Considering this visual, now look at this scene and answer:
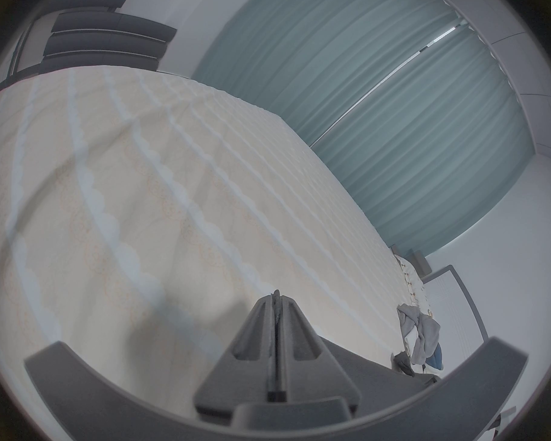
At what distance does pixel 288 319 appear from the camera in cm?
7.1

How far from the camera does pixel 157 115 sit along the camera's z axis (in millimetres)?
178

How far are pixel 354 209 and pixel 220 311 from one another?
0.879m

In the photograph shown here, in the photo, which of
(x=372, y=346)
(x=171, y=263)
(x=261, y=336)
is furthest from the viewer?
(x=372, y=346)

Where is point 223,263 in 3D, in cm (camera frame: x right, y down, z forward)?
(-5.0, 4.1, 14.2)

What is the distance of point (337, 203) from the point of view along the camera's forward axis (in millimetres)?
588

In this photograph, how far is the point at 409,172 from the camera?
106.7 centimetres

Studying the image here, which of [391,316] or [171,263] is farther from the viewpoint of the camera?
[391,316]

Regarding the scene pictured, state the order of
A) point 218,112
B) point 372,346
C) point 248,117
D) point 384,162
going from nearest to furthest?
point 372,346 → point 218,112 → point 248,117 → point 384,162

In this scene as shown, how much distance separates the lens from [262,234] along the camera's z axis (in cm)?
20.1

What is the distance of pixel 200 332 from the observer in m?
0.094

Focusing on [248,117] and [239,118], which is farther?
[248,117]

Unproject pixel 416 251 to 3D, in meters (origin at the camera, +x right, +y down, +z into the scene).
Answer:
(1.567, 0.348, 1.350)

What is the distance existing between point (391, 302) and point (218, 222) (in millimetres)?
633

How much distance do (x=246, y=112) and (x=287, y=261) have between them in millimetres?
555

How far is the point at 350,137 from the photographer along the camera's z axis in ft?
3.708

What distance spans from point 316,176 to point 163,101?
55.4cm

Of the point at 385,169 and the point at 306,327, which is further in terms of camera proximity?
the point at 385,169

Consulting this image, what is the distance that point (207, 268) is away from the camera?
128 mm

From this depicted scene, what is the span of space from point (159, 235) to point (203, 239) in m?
0.041

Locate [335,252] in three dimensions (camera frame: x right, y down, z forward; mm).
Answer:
(130, 70, 324)

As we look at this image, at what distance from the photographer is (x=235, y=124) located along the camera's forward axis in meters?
0.359

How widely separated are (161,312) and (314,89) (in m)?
1.565
